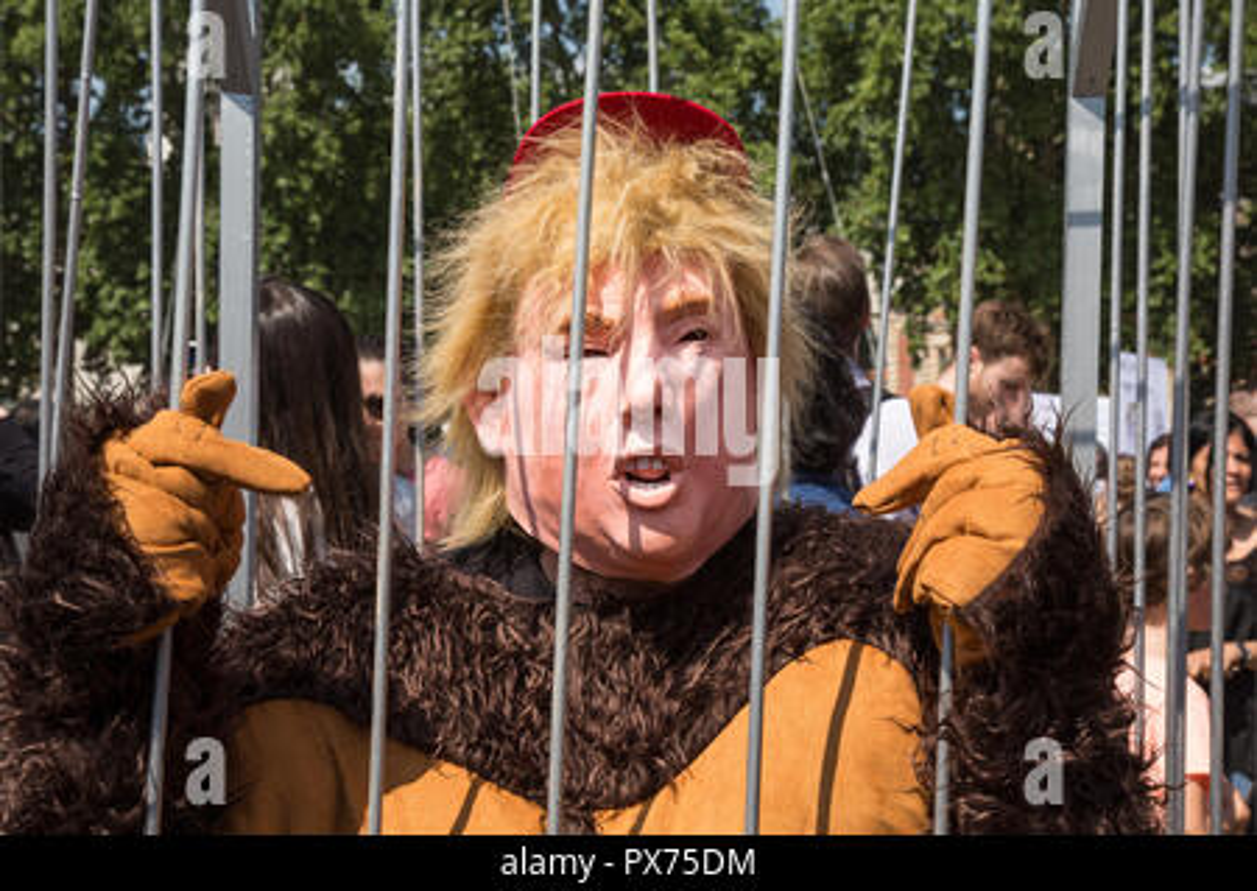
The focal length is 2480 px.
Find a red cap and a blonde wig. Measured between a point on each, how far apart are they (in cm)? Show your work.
Red cap: pixel (629, 110), depth ≈ 171.3 cm
Blonde wig: pixel (624, 238), depth ≈ 160.9 cm
Difference in the image plane ≈ 9.7 cm
Depth difference = 171.3 − 160.9 = 10.4 cm
Distance = √(difference in the image plane² + depth difference²) = √(9.7² + 10.4²) = 14.2 cm
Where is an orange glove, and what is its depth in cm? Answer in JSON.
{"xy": [191, 492], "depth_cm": 145.2}
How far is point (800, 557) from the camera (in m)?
1.634
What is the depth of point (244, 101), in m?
1.739
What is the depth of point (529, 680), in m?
1.599
